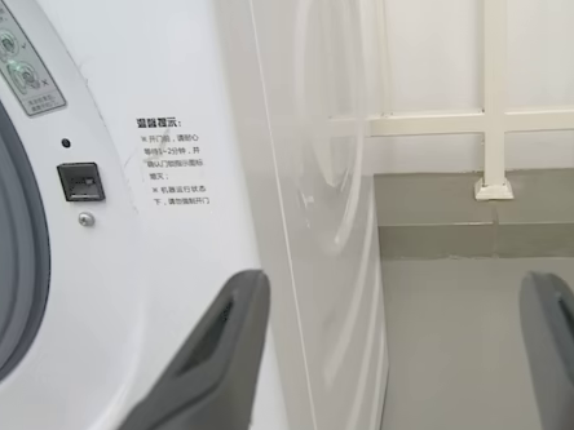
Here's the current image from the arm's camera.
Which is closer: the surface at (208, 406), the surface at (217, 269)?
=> Checking the surface at (208, 406) against the surface at (217, 269), the one with less depth is the surface at (208, 406).
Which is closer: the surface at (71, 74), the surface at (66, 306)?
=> Checking the surface at (71, 74) against the surface at (66, 306), the one with less depth is the surface at (71, 74).
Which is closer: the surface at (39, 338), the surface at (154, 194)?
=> Checking the surface at (39, 338) against the surface at (154, 194), the one with less depth is the surface at (154, 194).
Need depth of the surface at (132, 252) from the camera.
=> Along the camera's viewing axis, the surface at (132, 252) is 38 cm out.
